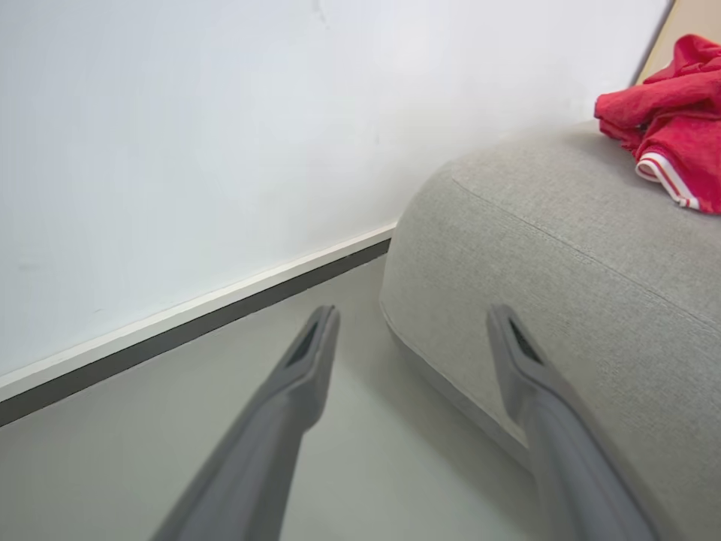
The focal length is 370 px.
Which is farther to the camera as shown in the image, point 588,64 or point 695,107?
point 588,64

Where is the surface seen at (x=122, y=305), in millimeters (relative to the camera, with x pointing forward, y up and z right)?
(508, -46, -310)

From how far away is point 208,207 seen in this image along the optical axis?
512mm

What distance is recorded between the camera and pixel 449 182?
40.5 cm

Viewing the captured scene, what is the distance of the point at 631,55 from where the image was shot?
3.825 feet

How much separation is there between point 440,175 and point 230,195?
0.29 m

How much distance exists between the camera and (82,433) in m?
0.48

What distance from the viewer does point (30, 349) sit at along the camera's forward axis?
0.46m

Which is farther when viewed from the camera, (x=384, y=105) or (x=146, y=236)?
(x=384, y=105)

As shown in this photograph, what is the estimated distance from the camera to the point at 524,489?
454 mm

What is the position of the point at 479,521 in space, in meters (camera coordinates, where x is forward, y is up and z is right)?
(0.423, -0.314, 0.147)

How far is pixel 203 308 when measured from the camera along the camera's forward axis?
580 mm

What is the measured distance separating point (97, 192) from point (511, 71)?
0.80 m

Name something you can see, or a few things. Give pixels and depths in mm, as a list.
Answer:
- clothing [704, 143]: 312 mm

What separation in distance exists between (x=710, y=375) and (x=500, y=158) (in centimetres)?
29.0

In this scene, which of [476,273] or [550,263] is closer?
[550,263]

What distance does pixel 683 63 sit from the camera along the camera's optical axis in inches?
13.55

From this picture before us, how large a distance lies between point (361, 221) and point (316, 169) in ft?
0.56
